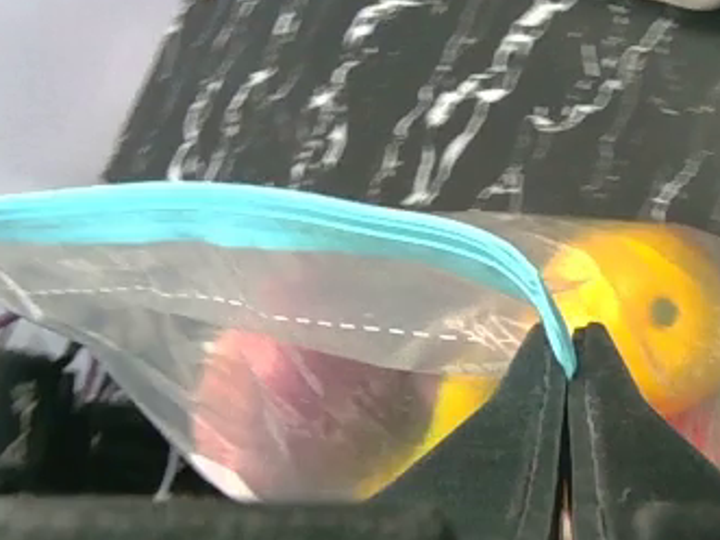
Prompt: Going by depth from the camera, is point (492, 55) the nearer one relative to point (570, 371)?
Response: no

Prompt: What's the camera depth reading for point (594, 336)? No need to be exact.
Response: 133 mm

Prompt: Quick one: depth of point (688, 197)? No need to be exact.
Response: 356 mm

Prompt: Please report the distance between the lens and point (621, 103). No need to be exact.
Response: 394 mm

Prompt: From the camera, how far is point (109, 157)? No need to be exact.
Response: 797 mm

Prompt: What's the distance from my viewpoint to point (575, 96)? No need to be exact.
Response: 417 mm

